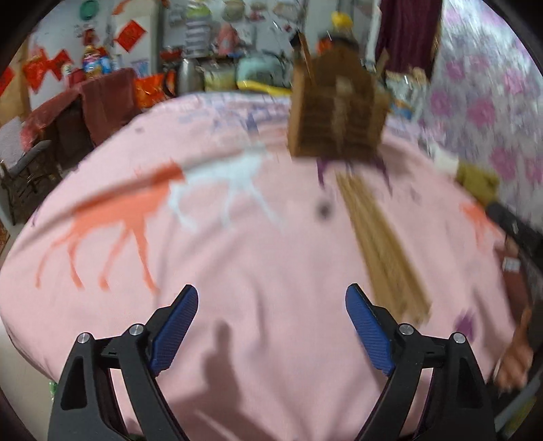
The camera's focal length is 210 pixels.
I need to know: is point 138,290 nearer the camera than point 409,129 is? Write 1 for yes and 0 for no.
1
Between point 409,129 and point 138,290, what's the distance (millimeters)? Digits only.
867
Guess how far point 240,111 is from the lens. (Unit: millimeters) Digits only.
469
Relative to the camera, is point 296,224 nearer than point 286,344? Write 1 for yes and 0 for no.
0
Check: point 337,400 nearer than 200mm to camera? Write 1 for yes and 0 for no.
1
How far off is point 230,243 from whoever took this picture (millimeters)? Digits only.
181
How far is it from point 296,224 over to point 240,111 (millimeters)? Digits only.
412
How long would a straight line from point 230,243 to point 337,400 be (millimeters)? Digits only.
151
